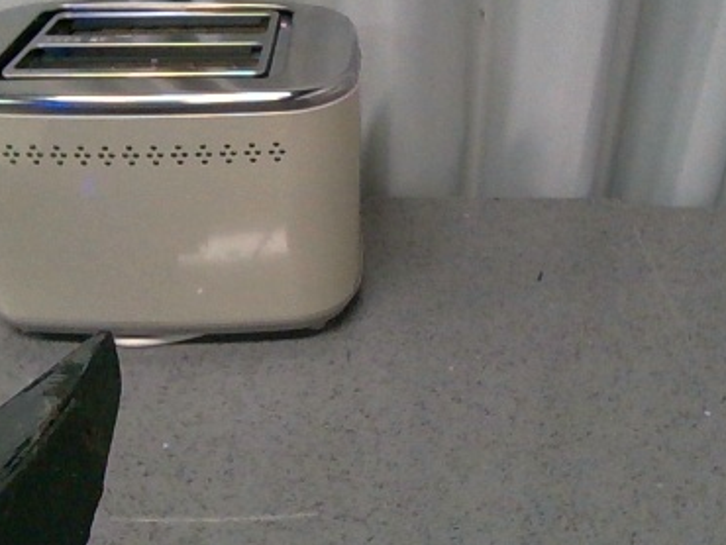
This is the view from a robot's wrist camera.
Q: Estimate how far the toaster near [152, 159] sits to the left or right of the gripper tips.
[a] right: 124 mm
[b] left: 124 mm
A: [b] left: 124 mm
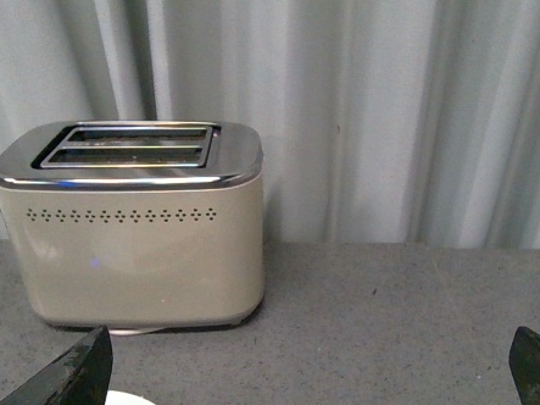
Q: Estimate how far the toaster near [134, 217] sits to the left or right of the gripper tips.
[a] right: 122 mm
[b] left: 122 mm
A: [b] left: 122 mm
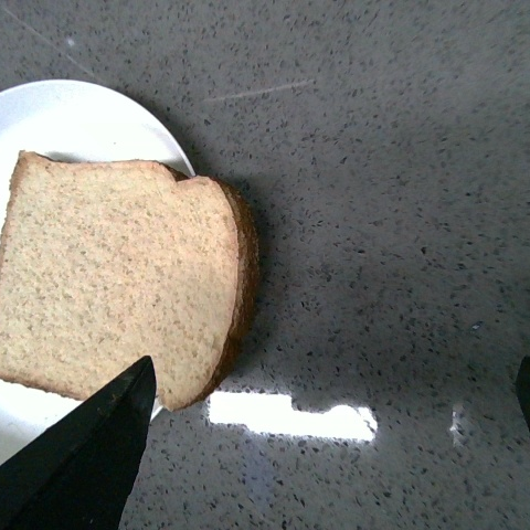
Q: Estimate how far the bread near [128, 258] sits to the left or right of the gripper tips.
[a] left: 78 mm
[b] right: 78 mm
A: [a] left: 78 mm
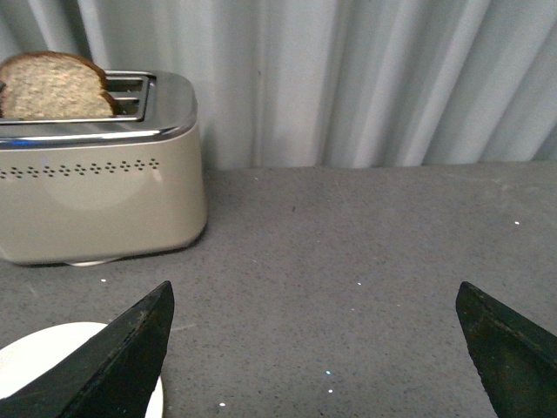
Q: Estimate how far the bread near [50, 84] sits to the left or right of the gripper tips.
[a] right: 226 mm
[b] left: 226 mm
A: [b] left: 226 mm
